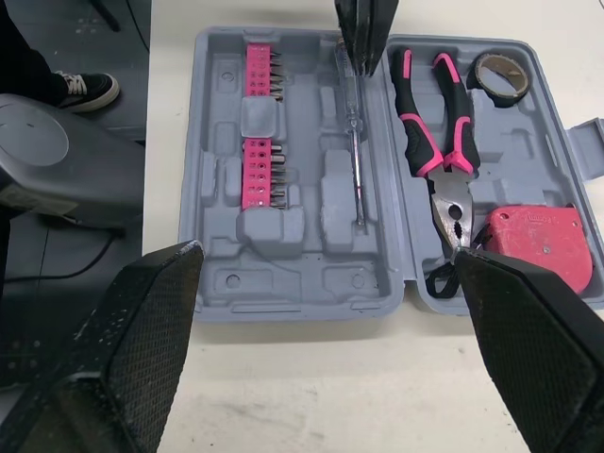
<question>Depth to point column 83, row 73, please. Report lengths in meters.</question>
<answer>1.077 meters from the camera.</answer>
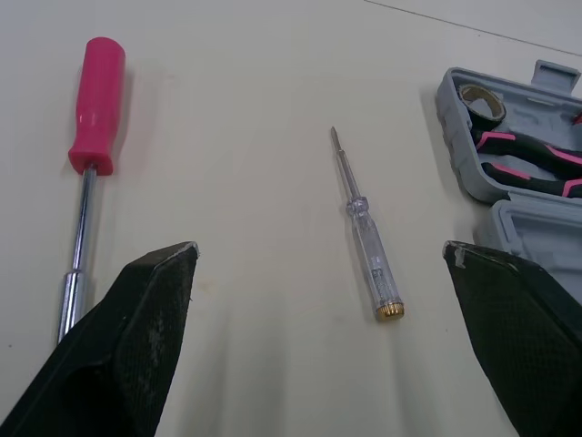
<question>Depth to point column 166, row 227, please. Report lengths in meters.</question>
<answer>0.172 meters from the camera.</answer>
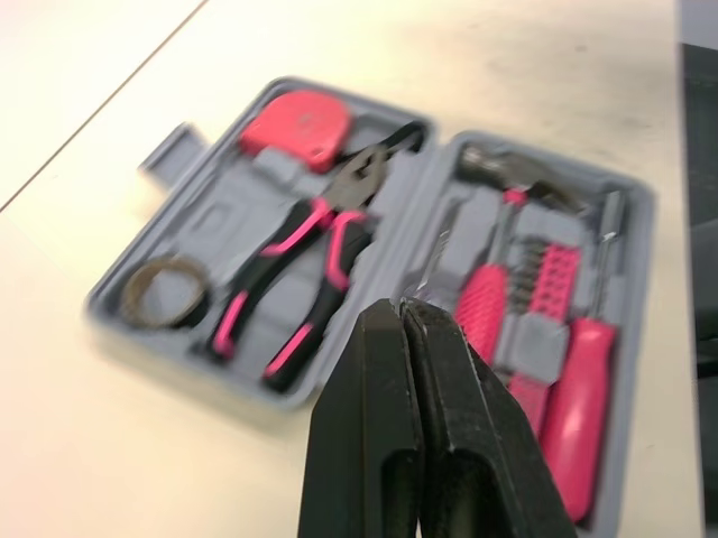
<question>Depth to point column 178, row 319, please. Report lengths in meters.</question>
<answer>0.203 meters from the camera.</answer>
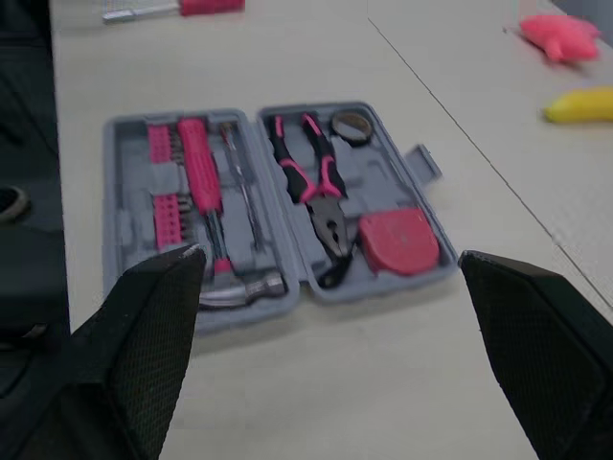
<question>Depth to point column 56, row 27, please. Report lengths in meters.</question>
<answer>0.407 meters from the camera.</answer>
